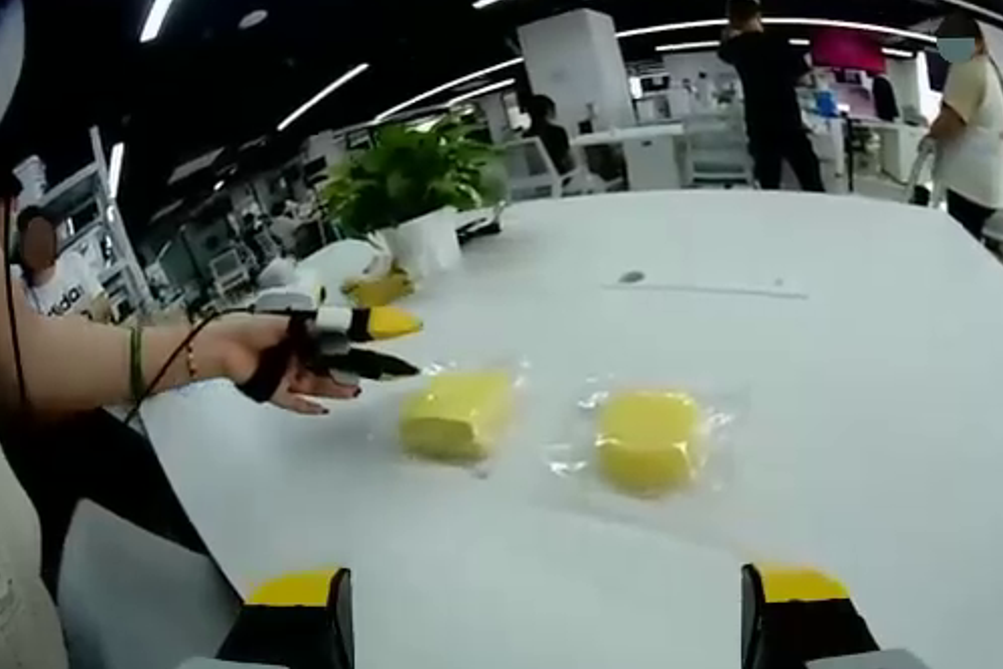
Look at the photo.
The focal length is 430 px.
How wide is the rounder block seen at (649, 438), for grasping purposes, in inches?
2.9 in

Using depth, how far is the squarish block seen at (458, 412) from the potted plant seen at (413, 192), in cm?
54.7 cm

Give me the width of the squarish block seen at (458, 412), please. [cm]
10.1 cm

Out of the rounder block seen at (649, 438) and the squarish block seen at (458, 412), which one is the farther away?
the squarish block

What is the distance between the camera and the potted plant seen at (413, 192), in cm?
71.0 cm

